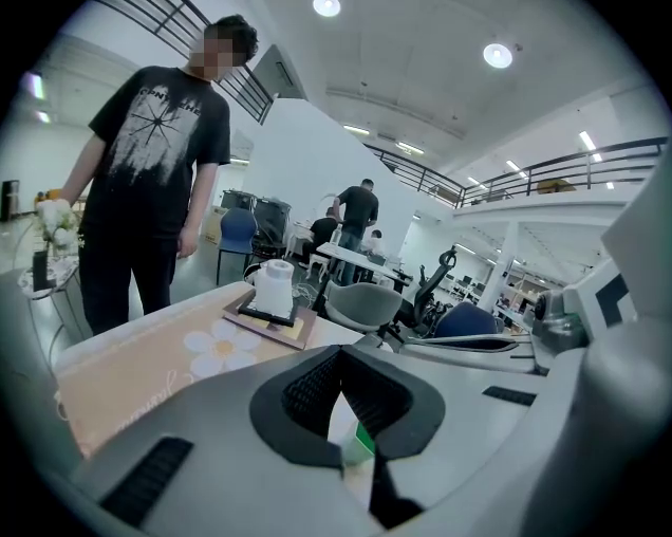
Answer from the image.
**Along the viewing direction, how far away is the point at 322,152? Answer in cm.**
279.5 centimeters

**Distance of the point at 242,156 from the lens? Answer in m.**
3.113 meters

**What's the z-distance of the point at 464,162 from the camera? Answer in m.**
3.498 meters

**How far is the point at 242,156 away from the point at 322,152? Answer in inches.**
82.3 inches

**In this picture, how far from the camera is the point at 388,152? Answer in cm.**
393.2 centimeters

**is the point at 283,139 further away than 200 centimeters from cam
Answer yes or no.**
yes

